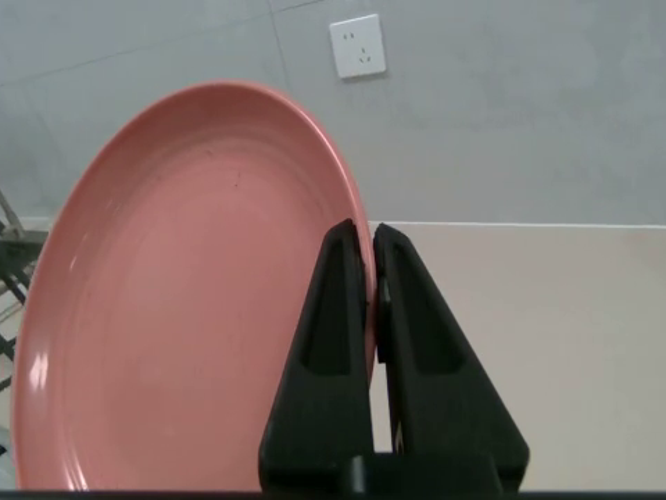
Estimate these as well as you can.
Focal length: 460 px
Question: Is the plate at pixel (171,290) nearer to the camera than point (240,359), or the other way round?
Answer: point (240,359)

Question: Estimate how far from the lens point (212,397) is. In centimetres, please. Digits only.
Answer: 15.2

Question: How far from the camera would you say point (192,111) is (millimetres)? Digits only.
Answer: 174

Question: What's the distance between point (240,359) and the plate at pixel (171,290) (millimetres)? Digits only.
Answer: 44

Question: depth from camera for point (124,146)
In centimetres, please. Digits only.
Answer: 18.6

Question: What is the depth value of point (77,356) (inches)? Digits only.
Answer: 7.1

